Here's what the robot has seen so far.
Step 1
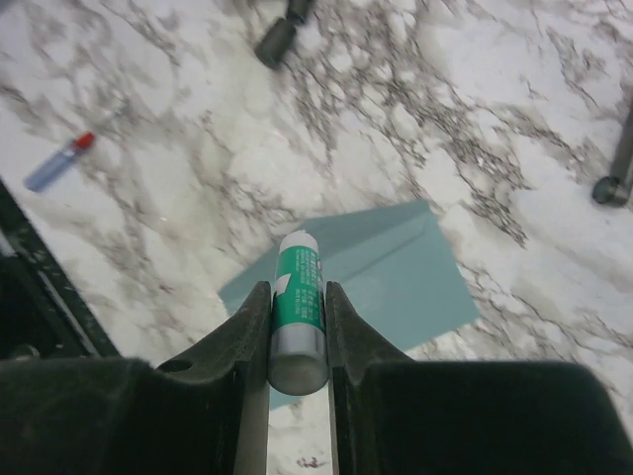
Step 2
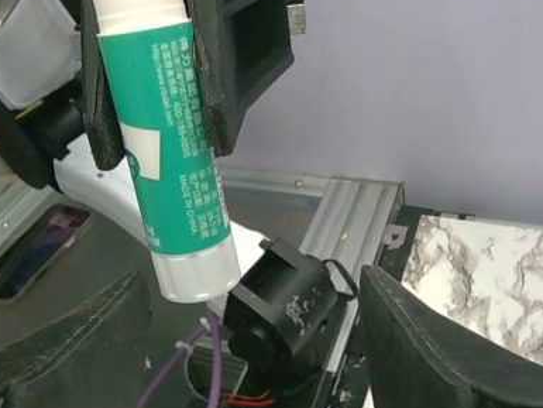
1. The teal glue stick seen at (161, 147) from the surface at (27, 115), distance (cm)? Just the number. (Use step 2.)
41.1
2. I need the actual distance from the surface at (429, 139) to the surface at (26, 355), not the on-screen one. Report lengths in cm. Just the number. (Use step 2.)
60.9
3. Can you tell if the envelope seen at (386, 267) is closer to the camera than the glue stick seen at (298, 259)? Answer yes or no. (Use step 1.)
no
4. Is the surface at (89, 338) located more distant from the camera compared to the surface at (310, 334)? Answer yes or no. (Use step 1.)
yes
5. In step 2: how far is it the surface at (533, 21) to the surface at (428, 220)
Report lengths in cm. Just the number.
24.2
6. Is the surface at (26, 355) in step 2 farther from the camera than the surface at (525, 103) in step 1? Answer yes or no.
no
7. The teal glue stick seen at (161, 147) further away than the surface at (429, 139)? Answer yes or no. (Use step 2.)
no
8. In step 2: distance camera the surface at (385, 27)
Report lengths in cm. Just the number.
57.4
